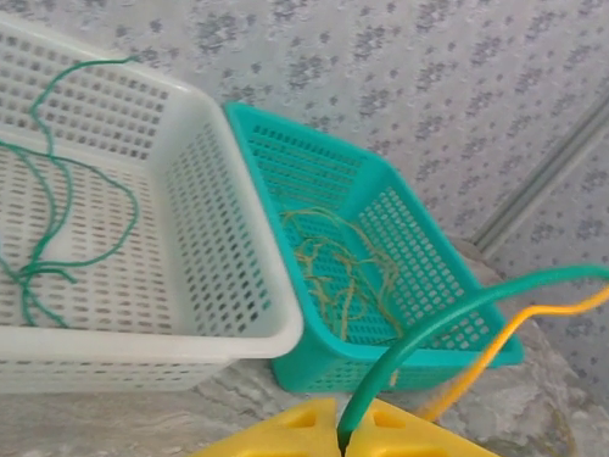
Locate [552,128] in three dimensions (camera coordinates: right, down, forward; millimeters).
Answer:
(435, -175, 817)

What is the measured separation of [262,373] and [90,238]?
0.621 feet

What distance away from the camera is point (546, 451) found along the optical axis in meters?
0.528

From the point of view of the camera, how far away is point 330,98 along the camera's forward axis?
2.032ft

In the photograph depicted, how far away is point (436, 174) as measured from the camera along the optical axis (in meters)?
0.794

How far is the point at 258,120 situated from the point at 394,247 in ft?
0.757

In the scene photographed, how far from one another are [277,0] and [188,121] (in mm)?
158

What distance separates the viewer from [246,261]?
37.6 cm

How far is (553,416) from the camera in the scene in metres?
0.594

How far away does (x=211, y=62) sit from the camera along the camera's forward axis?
537 mm

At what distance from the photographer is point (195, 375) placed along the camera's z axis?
32.7 cm

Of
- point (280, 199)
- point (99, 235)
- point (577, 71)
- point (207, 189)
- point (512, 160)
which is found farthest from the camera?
point (512, 160)

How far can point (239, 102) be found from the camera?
1.809ft

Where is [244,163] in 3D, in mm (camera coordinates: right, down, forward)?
(-55, -59, 450)

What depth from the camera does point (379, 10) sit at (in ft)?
1.840

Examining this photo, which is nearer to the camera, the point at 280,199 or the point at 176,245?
the point at 176,245

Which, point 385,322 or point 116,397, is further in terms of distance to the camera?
point 385,322

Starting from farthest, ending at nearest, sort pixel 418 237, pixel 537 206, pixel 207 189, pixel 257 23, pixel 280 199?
pixel 537 206, pixel 280 199, pixel 418 237, pixel 257 23, pixel 207 189

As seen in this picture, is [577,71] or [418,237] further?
[577,71]

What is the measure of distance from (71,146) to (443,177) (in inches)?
22.22

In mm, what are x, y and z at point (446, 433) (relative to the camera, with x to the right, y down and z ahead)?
(22, 32, 73)

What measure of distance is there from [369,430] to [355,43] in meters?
0.568

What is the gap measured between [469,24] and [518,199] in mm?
407
